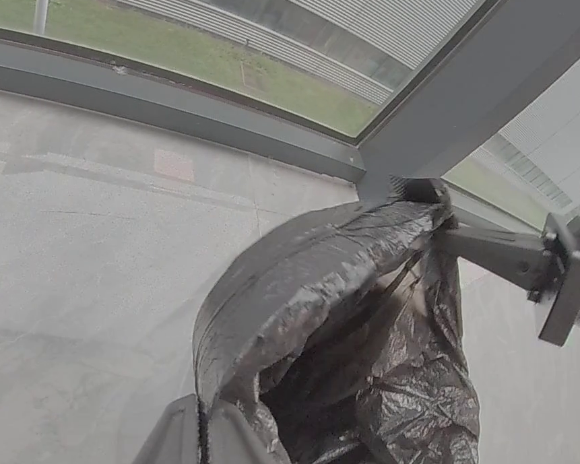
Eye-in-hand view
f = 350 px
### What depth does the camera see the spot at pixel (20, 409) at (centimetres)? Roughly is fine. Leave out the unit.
25

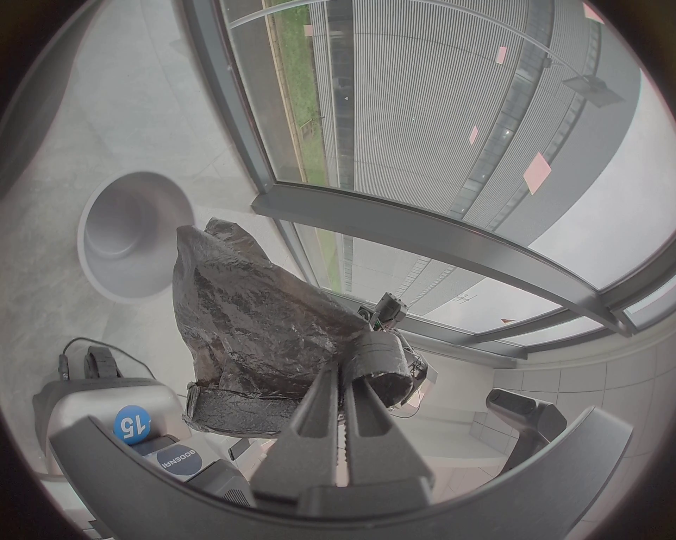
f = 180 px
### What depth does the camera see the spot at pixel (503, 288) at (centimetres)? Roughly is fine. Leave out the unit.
87

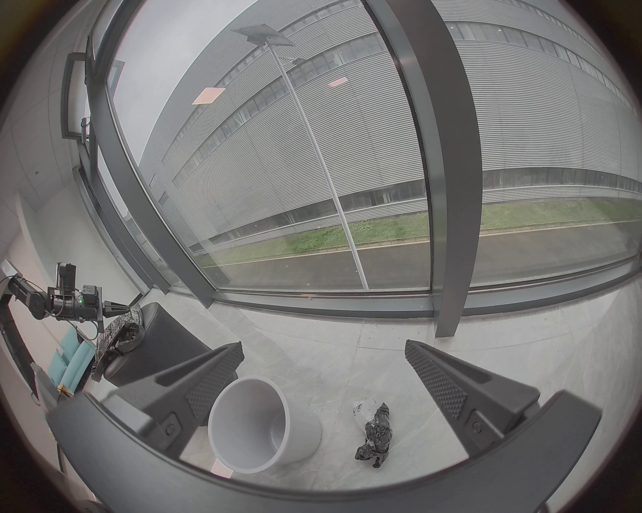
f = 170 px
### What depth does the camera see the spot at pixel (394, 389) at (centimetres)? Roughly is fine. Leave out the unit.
40

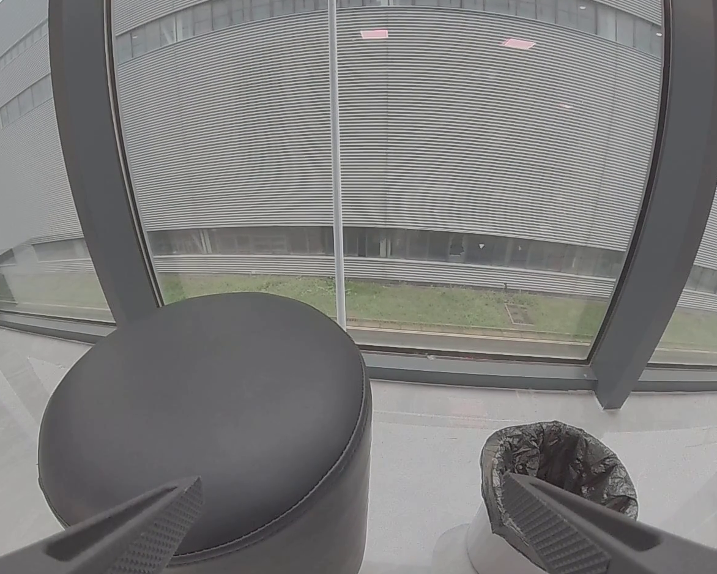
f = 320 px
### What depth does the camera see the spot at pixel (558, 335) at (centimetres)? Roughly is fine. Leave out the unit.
84

